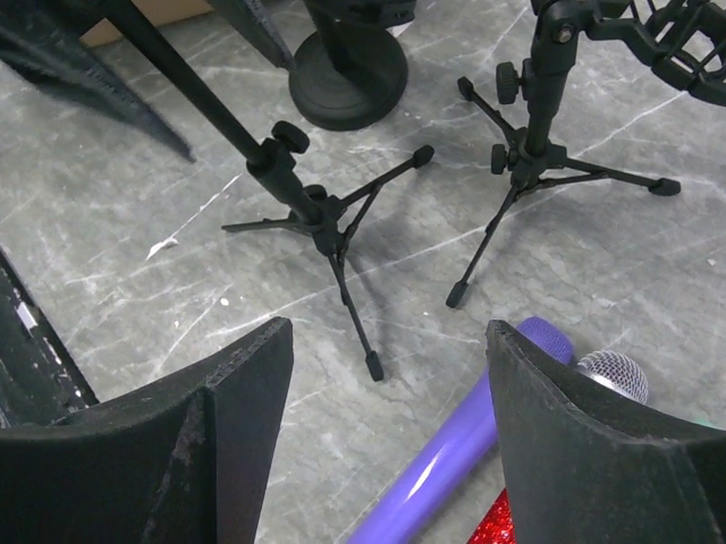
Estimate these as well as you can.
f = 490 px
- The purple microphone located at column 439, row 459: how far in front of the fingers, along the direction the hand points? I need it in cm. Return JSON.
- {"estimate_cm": 3.3}
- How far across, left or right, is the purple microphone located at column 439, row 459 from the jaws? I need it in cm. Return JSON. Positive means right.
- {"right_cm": 2.8}
